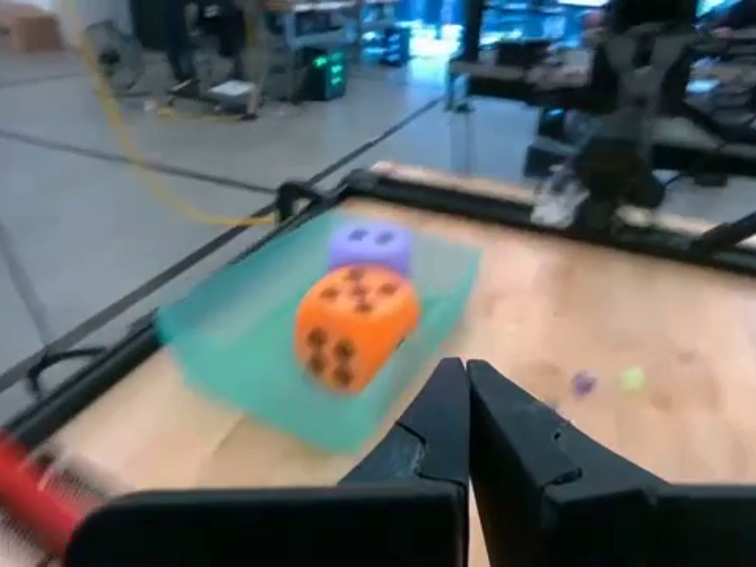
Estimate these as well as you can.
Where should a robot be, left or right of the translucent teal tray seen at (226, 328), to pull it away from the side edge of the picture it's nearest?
right
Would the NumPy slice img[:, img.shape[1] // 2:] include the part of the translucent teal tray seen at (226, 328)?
no
